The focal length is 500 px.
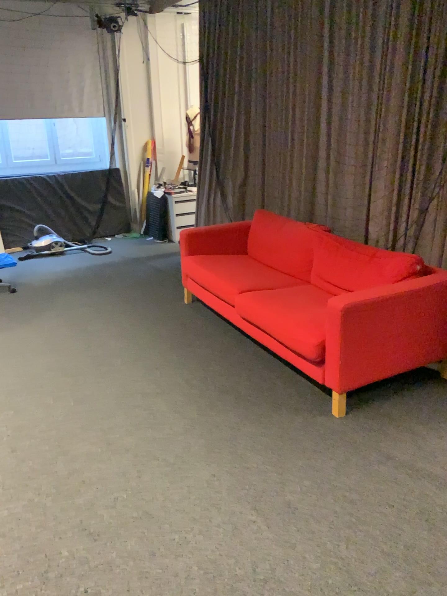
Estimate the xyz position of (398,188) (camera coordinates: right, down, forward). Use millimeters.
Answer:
(1142, -669, 3225)

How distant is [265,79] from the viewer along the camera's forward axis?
14.5 ft

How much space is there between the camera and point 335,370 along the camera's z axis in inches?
97.7

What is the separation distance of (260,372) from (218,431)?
645mm

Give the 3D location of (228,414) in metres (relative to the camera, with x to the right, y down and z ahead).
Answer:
(0.03, 0.65, 2.64)

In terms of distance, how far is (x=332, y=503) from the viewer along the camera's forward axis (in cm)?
201

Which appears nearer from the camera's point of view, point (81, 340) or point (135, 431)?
point (135, 431)

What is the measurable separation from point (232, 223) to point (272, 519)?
283 centimetres

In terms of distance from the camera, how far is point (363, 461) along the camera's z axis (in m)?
2.24

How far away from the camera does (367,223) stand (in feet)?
11.6

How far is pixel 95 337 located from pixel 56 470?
1464mm

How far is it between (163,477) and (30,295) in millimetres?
2894

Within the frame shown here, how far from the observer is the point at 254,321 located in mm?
3148

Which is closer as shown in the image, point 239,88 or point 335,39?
point 335,39

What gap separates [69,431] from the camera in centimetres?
253

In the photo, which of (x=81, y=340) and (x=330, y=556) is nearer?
(x=330, y=556)

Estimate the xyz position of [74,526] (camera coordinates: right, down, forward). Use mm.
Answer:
(-576, 913, 1929)

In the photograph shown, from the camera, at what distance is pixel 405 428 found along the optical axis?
8.06 ft

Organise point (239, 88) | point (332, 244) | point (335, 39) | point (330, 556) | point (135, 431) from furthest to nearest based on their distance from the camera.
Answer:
point (239, 88) > point (335, 39) > point (332, 244) > point (135, 431) > point (330, 556)

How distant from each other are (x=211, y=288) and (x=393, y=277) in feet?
4.46

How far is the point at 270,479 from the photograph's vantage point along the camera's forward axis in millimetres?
2152

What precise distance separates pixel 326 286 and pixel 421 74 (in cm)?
139

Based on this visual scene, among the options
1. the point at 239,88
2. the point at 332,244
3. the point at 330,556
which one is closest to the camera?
the point at 330,556
